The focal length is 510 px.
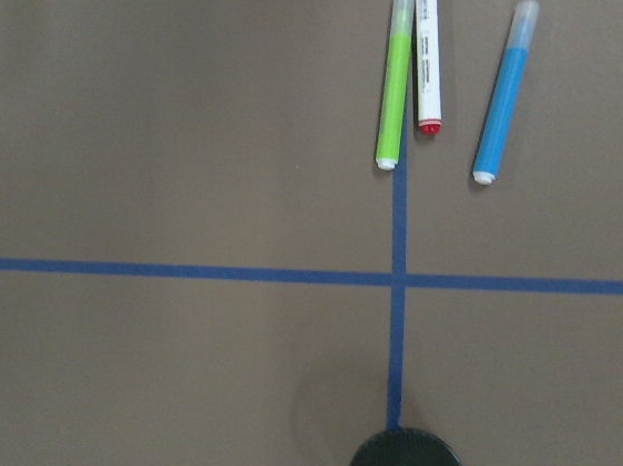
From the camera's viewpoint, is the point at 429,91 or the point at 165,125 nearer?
the point at 429,91

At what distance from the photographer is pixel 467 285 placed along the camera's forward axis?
0.340 metres

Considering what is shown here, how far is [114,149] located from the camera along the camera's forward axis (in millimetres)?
388

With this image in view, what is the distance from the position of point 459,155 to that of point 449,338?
0.121m

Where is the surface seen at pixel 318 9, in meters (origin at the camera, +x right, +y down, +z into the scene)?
(0.005, -0.156, 0.358)

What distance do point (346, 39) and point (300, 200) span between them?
116mm

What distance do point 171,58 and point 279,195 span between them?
0.438 ft

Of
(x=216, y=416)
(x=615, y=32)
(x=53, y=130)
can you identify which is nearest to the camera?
(x=615, y=32)

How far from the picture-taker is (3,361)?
1.336 ft

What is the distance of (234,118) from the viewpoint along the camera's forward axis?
0.370 metres

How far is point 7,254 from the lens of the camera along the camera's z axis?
16.00 inches

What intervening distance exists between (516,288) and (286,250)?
0.502ft

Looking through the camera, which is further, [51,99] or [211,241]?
[51,99]

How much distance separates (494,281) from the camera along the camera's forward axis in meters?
0.337

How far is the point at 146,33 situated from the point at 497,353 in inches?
13.29

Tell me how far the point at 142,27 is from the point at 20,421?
32.5cm

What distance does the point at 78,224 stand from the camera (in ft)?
1.293

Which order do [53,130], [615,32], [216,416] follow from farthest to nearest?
[53,130] → [216,416] → [615,32]

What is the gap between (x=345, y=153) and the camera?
0.355 meters

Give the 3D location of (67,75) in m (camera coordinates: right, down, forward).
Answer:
(-0.191, -0.123, 0.396)

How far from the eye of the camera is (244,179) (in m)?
0.369

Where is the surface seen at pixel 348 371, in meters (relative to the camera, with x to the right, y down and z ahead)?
(0.025, 0.095, 0.355)

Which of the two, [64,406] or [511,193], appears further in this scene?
[64,406]
